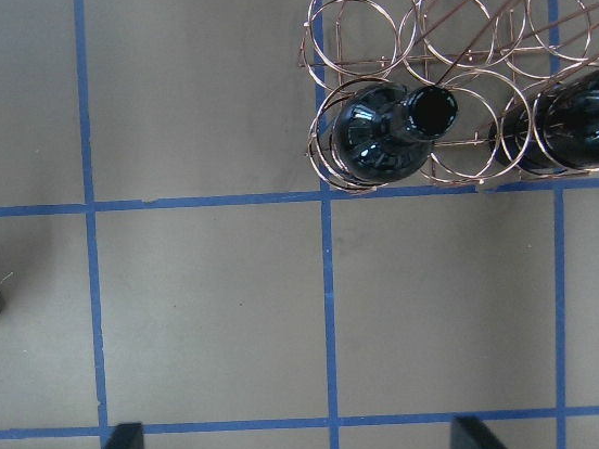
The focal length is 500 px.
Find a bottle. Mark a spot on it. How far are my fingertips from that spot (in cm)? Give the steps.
Where the fingertips would meet: pixel (294, 431), depth ~ 16.0 cm
Bottle: pixel (387, 127), depth ~ 31.5 cm
Ahead = object depth - fingertip depth = 31.5 - 16.0 = 15.5 cm
Right of the fingertips ~ 6.9 cm
Down from the fingertips ~ -13.3 cm
Distance = sqrt(ahead**2 + right**2 + down**2) = sqrt(15.5**2 + 6.9**2 + (-13.3)**2) = 21.6 cm
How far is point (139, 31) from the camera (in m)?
0.510
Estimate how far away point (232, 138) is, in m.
0.514
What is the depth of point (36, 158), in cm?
52.0
